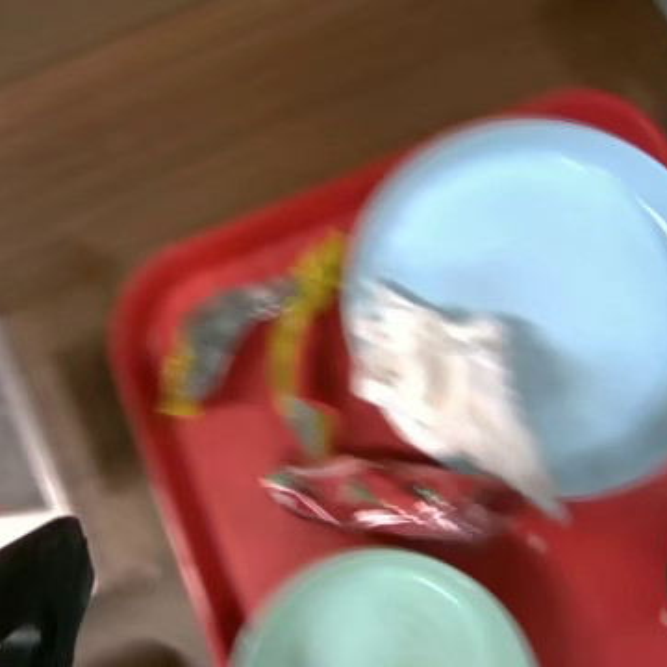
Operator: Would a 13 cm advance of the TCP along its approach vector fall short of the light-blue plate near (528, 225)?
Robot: yes
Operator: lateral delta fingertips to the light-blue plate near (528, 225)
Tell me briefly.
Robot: Measured left/right from the fingertips, the light-blue plate near (528, 225) sits 7.3 cm right.
